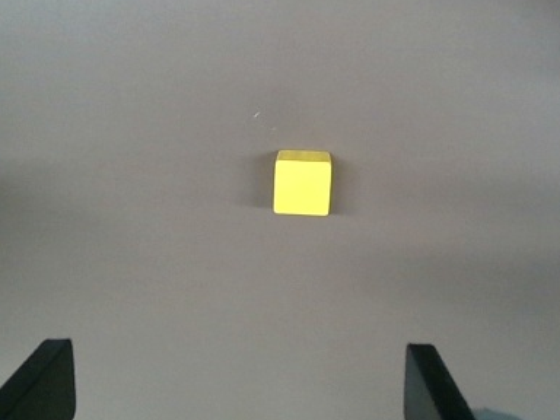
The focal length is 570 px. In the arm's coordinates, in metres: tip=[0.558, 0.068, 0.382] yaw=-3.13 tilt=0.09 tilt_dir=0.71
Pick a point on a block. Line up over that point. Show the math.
Block: pixel (302, 171)
Where the gripper would land: (293, 146)
Error right in the image ≈ 0.010 m
Error up in the image ≈ -0.014 m
Image right, in the arm's axes = (cos(yaw), sin(yaw)) = (cos(-3.13), sin(-3.13)) = (-1.000, -0.012)
Image up, in the arm's axes = (-sin(yaw), cos(yaw)) = (0.012, -1.000)
Move = error right * image right + error up * image up = 0.010 * (-1.000, -0.012) + (-0.014) * (0.012, -1.000) = (-0.010, 0.014) m
Target = tip + move = (0.558, 0.068) + (-0.010, 0.014) = (0.548, 0.082) m
Length of the move = sqrt((-0.010)^2 + 0.014^2) = 0.017 m
Lined up to begin with (within 0.02 m)? 0.017 < 0.02, so yes
